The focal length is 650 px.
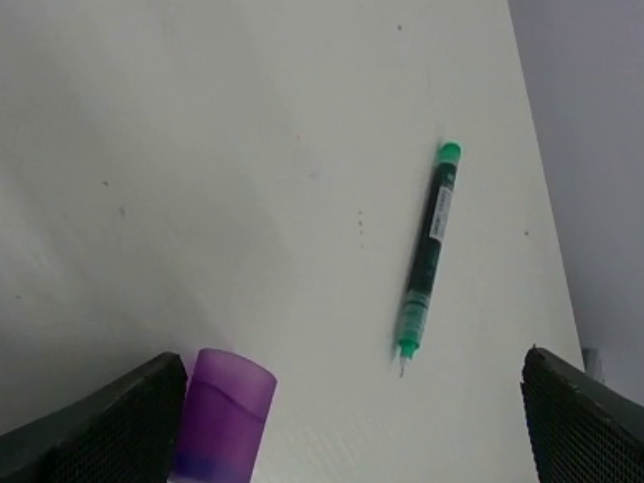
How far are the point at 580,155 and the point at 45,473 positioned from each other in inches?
22.43

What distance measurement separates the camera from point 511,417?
15.25 inches

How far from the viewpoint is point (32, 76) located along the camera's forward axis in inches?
5.02

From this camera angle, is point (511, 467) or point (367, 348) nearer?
point (367, 348)

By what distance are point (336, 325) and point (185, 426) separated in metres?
0.08

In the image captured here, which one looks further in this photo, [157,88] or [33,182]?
[157,88]

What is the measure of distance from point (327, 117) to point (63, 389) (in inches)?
5.14

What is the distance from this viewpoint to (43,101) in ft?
0.42

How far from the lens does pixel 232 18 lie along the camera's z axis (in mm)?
182

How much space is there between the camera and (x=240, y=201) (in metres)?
0.18

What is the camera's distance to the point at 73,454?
9.3 centimetres

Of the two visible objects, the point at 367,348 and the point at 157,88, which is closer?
the point at 157,88

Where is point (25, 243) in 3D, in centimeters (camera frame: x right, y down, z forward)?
(-5.5, 0.0, 12.3)

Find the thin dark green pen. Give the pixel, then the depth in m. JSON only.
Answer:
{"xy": [425, 256], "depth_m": 0.276}

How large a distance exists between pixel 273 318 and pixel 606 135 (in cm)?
46.5

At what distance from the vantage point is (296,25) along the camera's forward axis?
0.688ft

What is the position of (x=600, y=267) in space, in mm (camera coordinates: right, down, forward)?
(281, 27, 638)

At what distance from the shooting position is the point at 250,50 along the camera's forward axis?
0.618 ft
